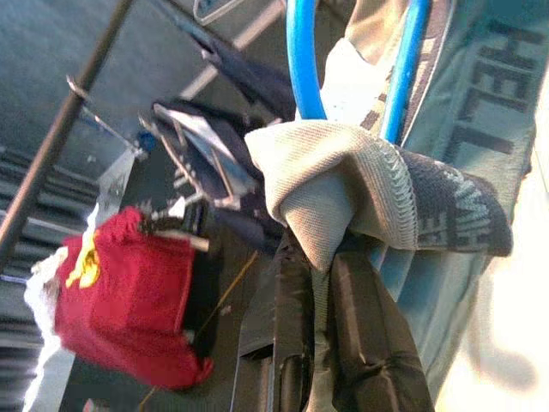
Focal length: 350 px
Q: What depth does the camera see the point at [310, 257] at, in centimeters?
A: Somewhere near 8.4 centimeters.
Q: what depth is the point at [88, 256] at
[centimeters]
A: Roughly 133.3 centimeters.
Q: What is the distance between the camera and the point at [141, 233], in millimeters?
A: Approximately 1232 millimeters.
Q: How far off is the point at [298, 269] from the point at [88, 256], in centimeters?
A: Roughly 146.6 centimeters.
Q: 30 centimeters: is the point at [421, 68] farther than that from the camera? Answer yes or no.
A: No
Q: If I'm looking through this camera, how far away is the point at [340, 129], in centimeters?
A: I'd say 8.0 centimeters.
